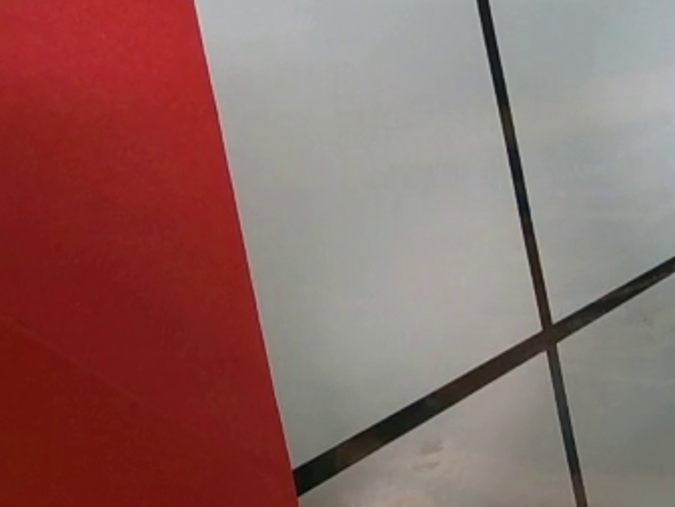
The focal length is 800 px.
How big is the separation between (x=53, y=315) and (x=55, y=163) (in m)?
0.02

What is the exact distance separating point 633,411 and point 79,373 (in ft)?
0.43

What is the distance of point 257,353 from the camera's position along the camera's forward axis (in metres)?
0.11

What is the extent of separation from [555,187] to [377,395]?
66mm

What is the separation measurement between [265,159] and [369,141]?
0.069 feet

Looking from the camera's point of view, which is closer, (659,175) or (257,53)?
(257,53)

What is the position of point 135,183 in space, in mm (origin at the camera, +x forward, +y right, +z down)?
(96, -24, -8)

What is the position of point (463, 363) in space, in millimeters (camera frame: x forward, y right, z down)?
(137, 22, 19)

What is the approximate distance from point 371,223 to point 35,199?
0.05 meters

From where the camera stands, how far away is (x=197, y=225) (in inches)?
3.98

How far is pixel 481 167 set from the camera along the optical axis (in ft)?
0.47

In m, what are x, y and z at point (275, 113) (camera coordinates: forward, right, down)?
(0.113, -0.009, -0.020)

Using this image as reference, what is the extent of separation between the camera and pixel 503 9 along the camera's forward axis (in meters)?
0.15

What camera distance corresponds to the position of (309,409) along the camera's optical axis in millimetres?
113

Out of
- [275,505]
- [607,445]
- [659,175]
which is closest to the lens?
[275,505]

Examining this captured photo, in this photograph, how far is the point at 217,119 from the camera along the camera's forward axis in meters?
0.10

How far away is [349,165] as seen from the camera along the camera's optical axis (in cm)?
12.2

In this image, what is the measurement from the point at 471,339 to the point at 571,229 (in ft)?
0.14

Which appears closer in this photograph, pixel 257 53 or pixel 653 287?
pixel 257 53

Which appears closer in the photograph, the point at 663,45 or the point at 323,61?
the point at 323,61

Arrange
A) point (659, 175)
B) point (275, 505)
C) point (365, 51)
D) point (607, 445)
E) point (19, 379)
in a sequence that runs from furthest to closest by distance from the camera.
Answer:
1. point (659, 175)
2. point (607, 445)
3. point (365, 51)
4. point (275, 505)
5. point (19, 379)

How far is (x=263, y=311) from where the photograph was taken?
4.29 inches

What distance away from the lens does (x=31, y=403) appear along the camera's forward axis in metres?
0.09
